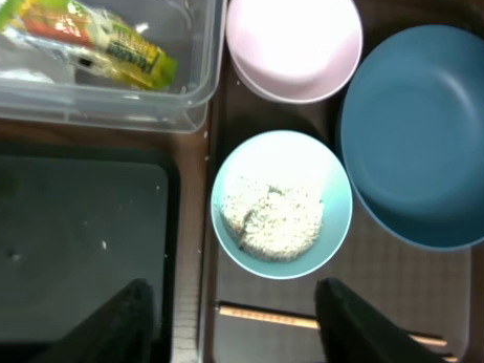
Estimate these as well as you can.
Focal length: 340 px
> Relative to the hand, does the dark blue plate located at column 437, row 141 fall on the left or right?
In this image, the dark blue plate sits on the gripper's right.
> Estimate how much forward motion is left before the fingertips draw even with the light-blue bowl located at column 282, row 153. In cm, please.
For the fingertips to be even with the light-blue bowl located at column 282, row 153, the arm must advance 21.3 cm.
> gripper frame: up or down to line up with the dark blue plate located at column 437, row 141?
In the gripper's frame, the vertical direction toward the dark blue plate located at column 437, row 141 is down.
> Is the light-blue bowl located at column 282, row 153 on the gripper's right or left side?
In this image, the light-blue bowl located at column 282, row 153 sits on the gripper's right.
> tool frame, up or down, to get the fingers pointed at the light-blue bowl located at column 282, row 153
To aim directly at the light-blue bowl located at column 282, row 153, the end effector must shift, in its own frame, down.
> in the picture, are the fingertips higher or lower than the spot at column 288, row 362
In the picture, the fingertips appear higher than the spot at column 288, row 362.
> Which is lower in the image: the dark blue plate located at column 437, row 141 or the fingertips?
In the image, the fingertips appear lower than the dark blue plate located at column 437, row 141.
